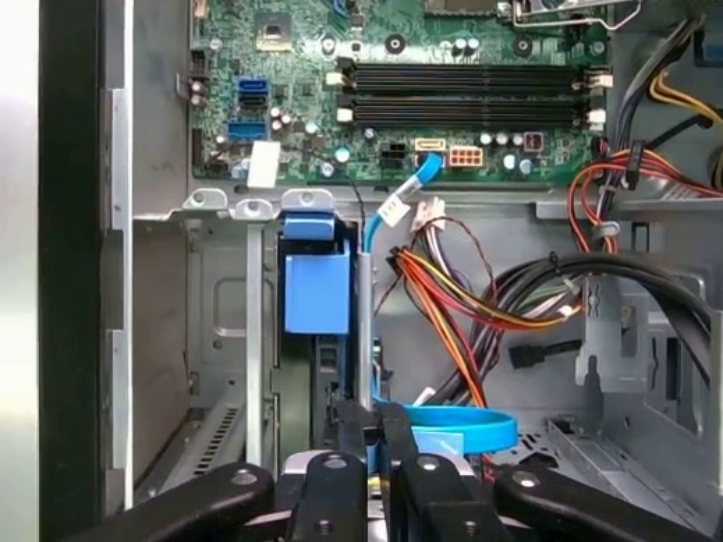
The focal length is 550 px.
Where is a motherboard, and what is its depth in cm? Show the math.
Pixel: (360, 39)
Endpoints: (191, 29), (606, 29)
Size in the image = 606 - 191 = 415 px
Actual size ≈ 24.6 cm
Depth = focal length · actual size / size in the image = 550 · 24.6 / 415 = 32.6 cm
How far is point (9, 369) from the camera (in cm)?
34.8
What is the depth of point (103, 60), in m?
0.172
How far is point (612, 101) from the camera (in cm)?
33.0
